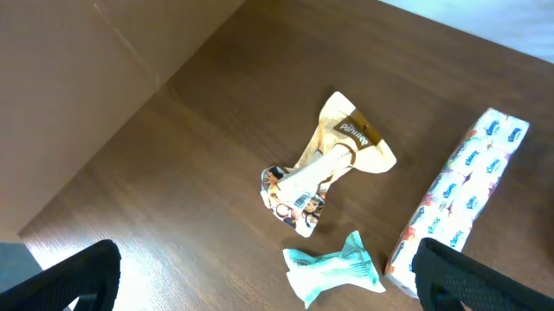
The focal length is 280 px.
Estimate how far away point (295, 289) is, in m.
0.39
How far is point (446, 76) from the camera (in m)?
0.50
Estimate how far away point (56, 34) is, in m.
0.40
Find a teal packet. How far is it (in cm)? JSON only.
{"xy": [318, 273], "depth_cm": 37.1}
